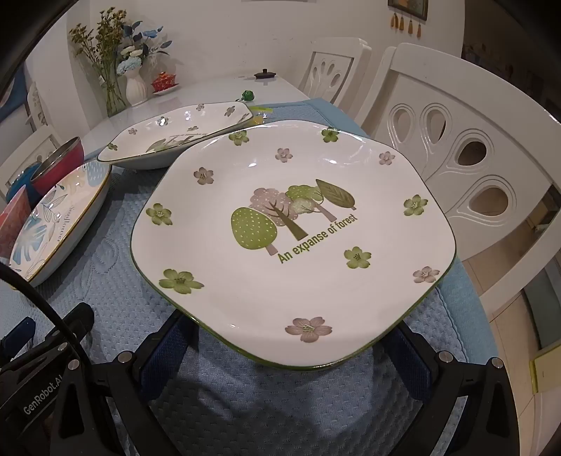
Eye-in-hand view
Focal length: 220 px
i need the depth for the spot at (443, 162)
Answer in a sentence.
I'd say 0.164 m.
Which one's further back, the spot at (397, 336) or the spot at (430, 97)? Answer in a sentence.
I think the spot at (430, 97).
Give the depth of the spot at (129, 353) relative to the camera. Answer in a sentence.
The spot at (129, 353) sits about 0.061 m away.
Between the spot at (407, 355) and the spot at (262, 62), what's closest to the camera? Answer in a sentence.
The spot at (407, 355) is in front.
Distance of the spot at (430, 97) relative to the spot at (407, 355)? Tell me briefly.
0.254 m
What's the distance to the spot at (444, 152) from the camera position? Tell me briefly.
Close to 0.159 m.
